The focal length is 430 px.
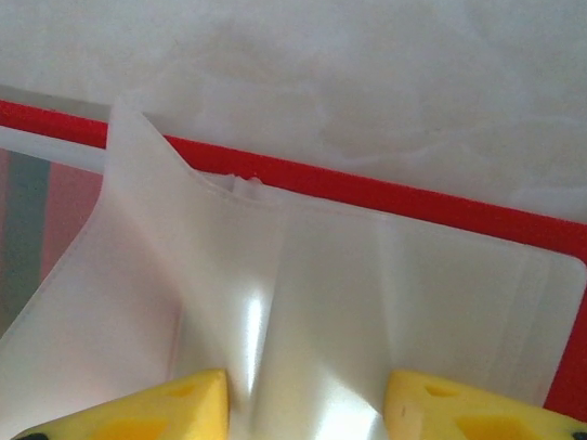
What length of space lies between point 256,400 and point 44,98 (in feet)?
0.281

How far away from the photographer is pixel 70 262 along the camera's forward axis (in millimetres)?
98

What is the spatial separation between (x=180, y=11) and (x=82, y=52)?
25mm

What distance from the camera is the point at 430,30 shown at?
8.3 cm

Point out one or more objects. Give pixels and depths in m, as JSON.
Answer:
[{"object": "translucent pocket sleeve", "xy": [235, 279], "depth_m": 0.089}, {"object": "grey-and-red striped credit card", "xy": [28, 214], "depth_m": 0.100}]

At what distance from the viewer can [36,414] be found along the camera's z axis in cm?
10.6

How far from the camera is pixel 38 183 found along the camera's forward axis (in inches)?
3.87

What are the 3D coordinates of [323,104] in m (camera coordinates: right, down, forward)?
(0.006, -0.024, 0.089)

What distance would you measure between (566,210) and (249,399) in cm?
7.7

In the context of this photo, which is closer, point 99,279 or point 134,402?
point 134,402

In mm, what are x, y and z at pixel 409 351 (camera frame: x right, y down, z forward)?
(24, 27, 86)

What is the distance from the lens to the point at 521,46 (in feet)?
0.262

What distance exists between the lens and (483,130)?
8.3 centimetres

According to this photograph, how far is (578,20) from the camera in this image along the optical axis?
0.077m

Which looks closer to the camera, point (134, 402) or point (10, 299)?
point (134, 402)

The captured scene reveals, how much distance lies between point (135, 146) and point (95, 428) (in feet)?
0.183

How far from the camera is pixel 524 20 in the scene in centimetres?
7.9
